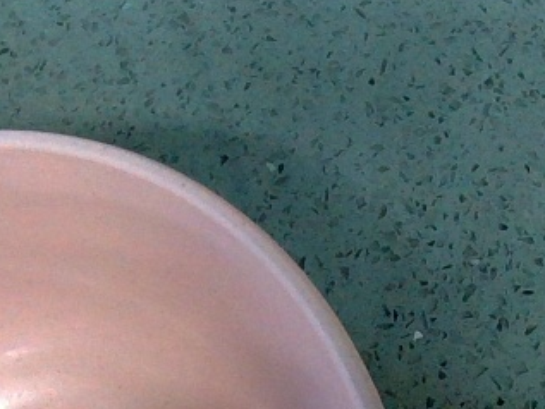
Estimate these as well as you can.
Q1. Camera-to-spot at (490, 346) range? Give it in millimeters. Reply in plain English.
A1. In camera coordinates, the spot at (490, 346) has a depth of 143 mm.

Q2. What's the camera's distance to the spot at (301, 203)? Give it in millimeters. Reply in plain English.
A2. Seen from the camera, the spot at (301, 203) lies at a depth of 165 mm.

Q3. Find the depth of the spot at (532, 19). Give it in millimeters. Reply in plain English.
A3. Seen from the camera, the spot at (532, 19) lies at a depth of 178 mm.

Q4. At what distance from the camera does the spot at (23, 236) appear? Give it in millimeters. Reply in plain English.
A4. The camera depth at the spot at (23, 236) is 121 mm.

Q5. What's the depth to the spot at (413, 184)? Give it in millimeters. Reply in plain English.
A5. The spot at (413, 184) sits 163 mm from the camera.

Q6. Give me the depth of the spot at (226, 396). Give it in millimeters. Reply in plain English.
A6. From the lens, the spot at (226, 396) is about 127 mm away.

